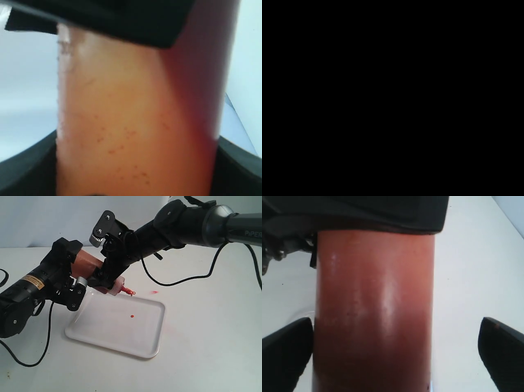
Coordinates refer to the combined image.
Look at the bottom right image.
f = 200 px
To reach the bottle @ (374, 310), how far do I go left or right, up or down, forward or back in mm? Answer: Left: 9 mm, then up: 35 mm, then back: 27 mm
